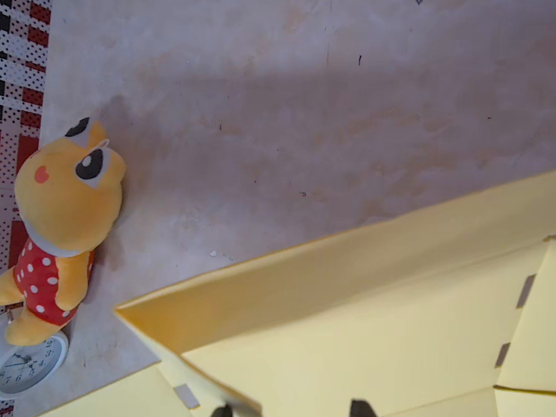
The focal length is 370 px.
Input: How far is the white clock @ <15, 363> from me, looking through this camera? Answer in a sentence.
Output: Measured from the camera, the white clock @ <15, 363> is 39.3 cm away.
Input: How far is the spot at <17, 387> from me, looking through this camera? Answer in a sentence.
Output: Measured from the camera, the spot at <17, 387> is 41.2 cm away.
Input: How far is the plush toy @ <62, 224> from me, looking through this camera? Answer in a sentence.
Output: Measured from the camera, the plush toy @ <62, 224> is 32.7 cm away.
